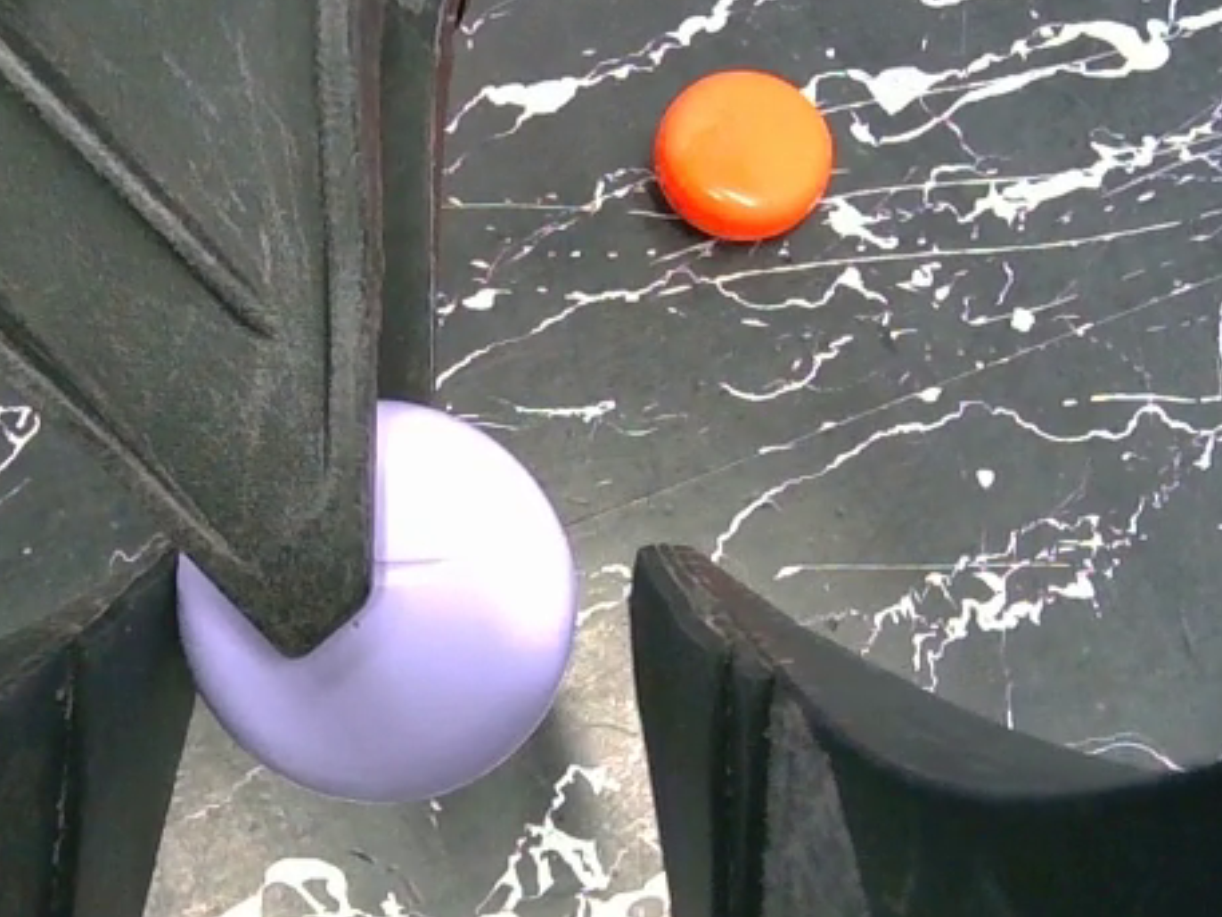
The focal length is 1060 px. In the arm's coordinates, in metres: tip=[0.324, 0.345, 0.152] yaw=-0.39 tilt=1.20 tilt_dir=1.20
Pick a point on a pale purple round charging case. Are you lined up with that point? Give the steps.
Pale purple round charging case: pixel (434, 685)
Where the gripper would land if lowered straight down: (418, 561)
Gap right in the picture ~ 0.004 m
Gap up in the picture ~ -0.019 m
Picture right, in the arm's axes = (cos(yaw), sin(yaw)) = (cos(-0.39), sin(-0.39)) = (0.925, -0.380)
Picture up, in the arm's axes = (-sin(yaw), cos(yaw)) = (0.380, 0.925)
Move = gap right * picture right + gap up * picture up = 0.004 * (0.925, -0.380) + (-0.019) * (0.380, 0.925) = (-0.004, -0.019) m
New position = tip + move = (0.324, 0.345) + (-0.004, -0.019) = (0.320, 0.326) m
Length of the move = sqrt((-0.004)**2 + (-0.019)**2) = 0.019 m
Lined up (within 0.02 m)? 0.019 < 0.02, so yes
